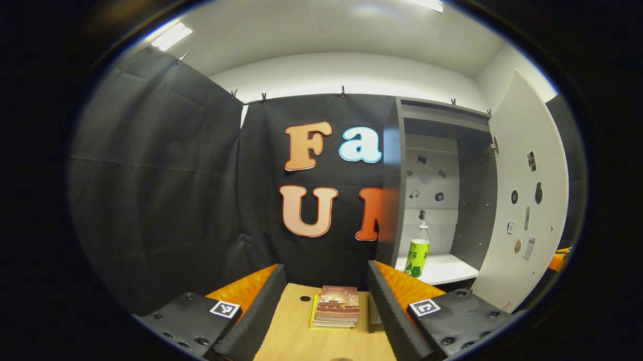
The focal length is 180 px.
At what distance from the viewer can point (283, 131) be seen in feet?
3.24

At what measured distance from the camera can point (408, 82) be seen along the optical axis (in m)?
0.99

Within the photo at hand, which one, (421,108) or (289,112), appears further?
(289,112)

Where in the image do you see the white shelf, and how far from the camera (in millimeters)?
(444, 268), 421 millimeters

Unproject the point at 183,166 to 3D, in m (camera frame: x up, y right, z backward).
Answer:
(0.078, -0.616, -0.588)

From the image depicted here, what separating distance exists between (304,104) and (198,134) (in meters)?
0.66

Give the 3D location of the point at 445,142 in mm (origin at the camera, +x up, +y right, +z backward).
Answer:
(206, 572, -631)

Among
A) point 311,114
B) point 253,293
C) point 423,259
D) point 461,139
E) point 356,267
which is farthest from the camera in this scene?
point 311,114

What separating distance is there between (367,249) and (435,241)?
0.35 meters

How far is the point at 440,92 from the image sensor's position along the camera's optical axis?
3.230 ft

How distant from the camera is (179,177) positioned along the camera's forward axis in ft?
1.84

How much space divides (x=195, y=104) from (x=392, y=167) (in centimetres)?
92.9

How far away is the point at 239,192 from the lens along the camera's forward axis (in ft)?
3.13

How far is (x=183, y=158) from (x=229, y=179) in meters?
0.35

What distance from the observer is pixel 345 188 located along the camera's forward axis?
0.87 meters

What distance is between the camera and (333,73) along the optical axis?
1.02 metres

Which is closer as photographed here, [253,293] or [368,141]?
[253,293]

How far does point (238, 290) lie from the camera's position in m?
0.09
